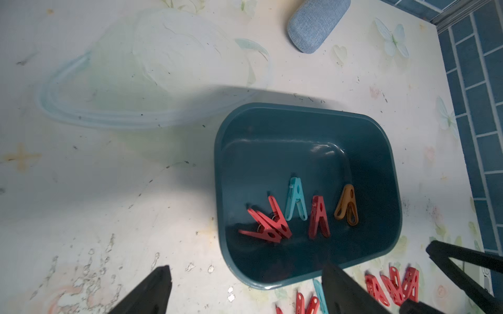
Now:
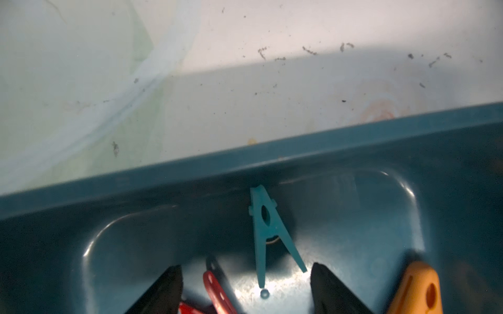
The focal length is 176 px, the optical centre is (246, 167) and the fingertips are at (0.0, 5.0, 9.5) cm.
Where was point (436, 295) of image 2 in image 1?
[353, 193]
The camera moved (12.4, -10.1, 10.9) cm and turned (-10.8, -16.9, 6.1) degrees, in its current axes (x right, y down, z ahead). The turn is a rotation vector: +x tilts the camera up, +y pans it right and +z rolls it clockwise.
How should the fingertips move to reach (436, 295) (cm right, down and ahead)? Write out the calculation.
Match in image 1: (353, 193)
Lens distortion: small
Corrected for the turn = (353, 193) rotated by (10.8, 16.9, -6.1) degrees = (443, 144)
Disparity in y = 144 − 295 = -151 px
Pixels from centre = 144 − 167 = -23 px
Depth = (focal length × move down − pixels from centre × move ahead) ÷ disparity = (176 × (-10.1) − (-23) × 10.9) ÷ (-151) = (-1777.6 − (-250.7)) ÷ (-151) = -1526.9 ÷ (-151) = 10.1 cm
Right of the camera ≈ 11.0 cm
Down from the camera ≈ 6.9 cm
From the fingertips = (right, down, depth) − fingertips = (11.0, 6.9, 10.1) − (0.0, 5.0, 9.5) = (11.0, 1.9, 0.6) cm
If I closed now, would that point be between the fingertips? no
